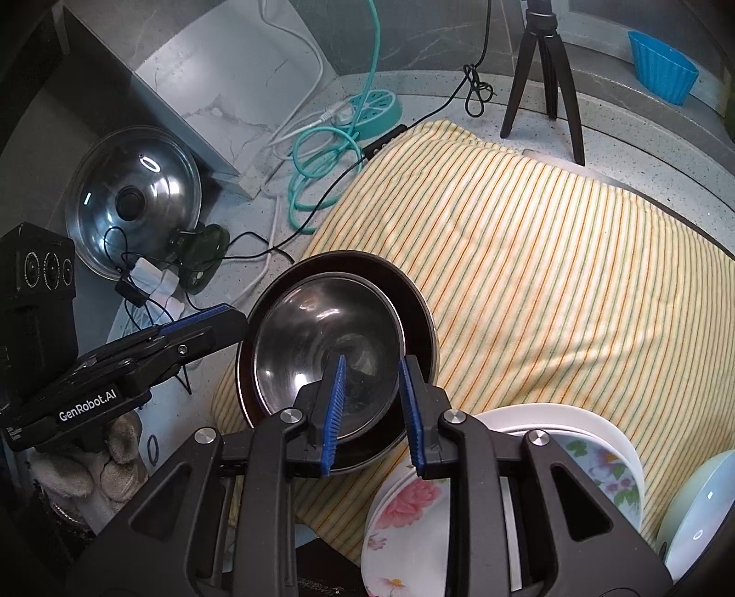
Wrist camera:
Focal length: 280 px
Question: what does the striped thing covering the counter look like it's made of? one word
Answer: fabric

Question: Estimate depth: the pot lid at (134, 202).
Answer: The depth is 35.4 cm.

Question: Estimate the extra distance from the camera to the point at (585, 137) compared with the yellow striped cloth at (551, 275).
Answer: Estimated 6.1 cm.

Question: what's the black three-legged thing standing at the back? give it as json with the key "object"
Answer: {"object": "tripod"}

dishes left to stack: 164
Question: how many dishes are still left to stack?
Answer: there are 164 dishes left to stack.

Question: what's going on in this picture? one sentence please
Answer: a black gripper with blue-lined jaws is held over a counter with a metal bowl inside a dark one, some floral dishes, a striped cloth and a few cables.

